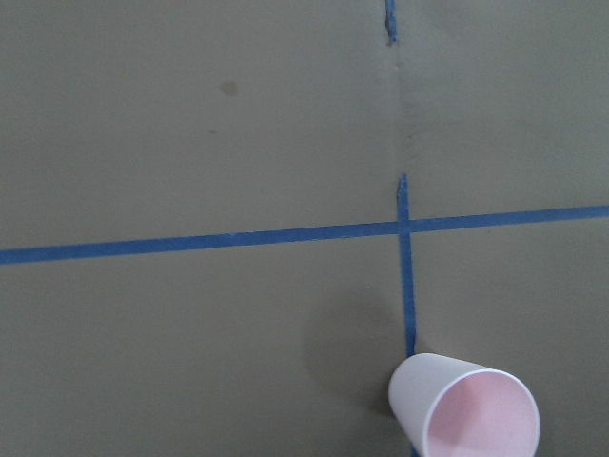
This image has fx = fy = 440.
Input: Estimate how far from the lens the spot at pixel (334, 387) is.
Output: It's about 33.4 centimetres away.
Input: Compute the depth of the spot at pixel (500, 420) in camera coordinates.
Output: Roughly 30.4 centimetres.
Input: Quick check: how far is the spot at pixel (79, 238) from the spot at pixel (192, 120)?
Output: I'd say 11.4 centimetres.
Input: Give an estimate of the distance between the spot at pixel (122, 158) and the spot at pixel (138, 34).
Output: Roughly 9.1 centimetres in a straight line.
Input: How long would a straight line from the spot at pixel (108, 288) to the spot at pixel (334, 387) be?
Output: approx 18.0 centimetres
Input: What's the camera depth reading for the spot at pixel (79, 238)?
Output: The spot at pixel (79, 238) sits about 30.5 centimetres away.
